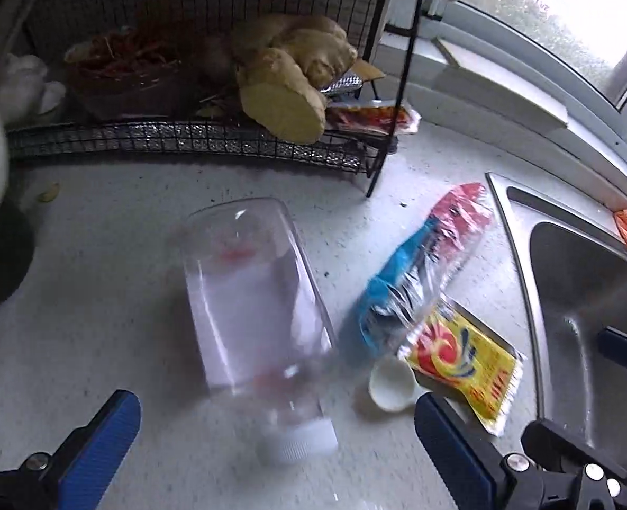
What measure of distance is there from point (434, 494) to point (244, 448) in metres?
0.119

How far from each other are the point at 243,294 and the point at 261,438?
0.267 ft

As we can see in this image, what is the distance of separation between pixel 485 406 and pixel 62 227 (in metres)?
0.331

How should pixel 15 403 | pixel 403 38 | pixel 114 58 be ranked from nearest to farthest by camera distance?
pixel 15 403, pixel 114 58, pixel 403 38

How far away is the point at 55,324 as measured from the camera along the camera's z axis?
159mm

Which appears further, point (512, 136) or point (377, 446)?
point (512, 136)

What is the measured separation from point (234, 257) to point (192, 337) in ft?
0.175

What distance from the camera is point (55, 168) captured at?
0.221 m

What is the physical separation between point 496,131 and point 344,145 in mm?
224

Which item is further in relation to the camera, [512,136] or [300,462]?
[512,136]

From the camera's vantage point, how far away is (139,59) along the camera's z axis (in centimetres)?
17.5

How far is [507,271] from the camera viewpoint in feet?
0.771

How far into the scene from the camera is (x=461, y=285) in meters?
0.215

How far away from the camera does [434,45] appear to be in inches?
11.37

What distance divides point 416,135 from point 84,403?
1.165 ft

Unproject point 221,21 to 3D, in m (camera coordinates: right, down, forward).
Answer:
(-0.063, -0.185, 0.197)

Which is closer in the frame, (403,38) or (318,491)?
(318,491)

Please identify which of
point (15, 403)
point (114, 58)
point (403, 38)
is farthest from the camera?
point (403, 38)

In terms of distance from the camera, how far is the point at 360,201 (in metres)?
0.241

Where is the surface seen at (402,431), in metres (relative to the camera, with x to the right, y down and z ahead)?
(0.055, 0.100, 0.163)

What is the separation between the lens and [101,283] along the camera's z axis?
179 mm

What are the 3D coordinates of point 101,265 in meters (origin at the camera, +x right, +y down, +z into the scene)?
(-0.143, 0.003, 0.185)

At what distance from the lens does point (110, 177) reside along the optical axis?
0.225m
